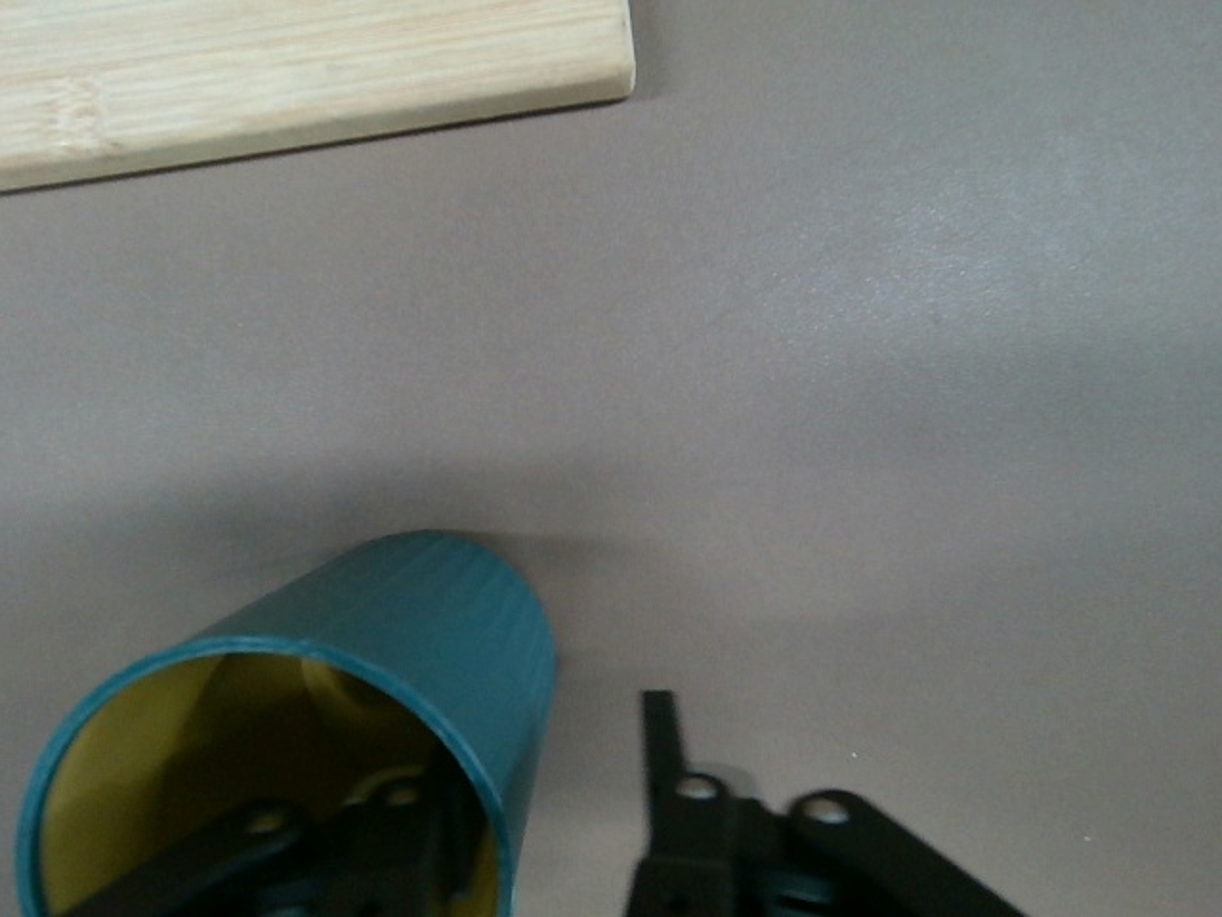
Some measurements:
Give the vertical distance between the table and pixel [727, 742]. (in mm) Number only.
0
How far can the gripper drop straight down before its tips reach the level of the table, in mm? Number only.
49
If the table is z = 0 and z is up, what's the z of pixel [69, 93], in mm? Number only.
18
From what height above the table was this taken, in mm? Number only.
207
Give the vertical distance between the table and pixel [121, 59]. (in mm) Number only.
18
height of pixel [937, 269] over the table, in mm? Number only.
0
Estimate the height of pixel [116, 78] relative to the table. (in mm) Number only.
18
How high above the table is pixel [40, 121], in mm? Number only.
19
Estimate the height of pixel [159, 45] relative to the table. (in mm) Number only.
17
